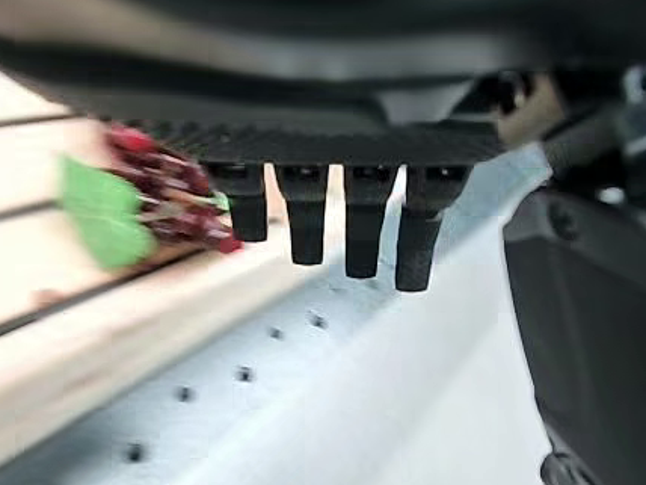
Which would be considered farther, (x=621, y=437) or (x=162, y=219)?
(x=162, y=219)

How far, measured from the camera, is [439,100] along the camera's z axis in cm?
6.3

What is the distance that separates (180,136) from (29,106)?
0.807 ft

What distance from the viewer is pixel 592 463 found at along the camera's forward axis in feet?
0.24

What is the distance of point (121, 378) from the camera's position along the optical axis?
0.21 metres

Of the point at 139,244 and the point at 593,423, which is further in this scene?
the point at 139,244

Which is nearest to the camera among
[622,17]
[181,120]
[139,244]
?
[622,17]

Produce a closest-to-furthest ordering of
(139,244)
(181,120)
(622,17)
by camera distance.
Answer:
(622,17), (181,120), (139,244)

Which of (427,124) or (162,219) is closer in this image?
(427,124)

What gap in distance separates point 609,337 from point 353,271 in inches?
4.37

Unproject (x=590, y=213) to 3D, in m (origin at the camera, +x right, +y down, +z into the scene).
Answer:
(0.036, -0.004, 0.062)

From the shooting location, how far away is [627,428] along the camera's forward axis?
6.5cm

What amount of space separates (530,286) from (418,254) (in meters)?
0.08

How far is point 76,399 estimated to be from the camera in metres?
0.20

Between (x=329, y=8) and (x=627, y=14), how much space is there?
0.095ft

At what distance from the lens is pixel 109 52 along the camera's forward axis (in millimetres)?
55

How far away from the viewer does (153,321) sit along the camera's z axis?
224 millimetres

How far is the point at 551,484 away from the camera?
93 millimetres

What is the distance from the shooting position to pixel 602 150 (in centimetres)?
6.3

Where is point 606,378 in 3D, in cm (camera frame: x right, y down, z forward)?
(4.2, 2.0, 6.5)

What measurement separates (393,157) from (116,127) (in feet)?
0.72

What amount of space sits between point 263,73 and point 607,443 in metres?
0.07

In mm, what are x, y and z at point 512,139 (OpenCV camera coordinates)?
(28, -15, 71)
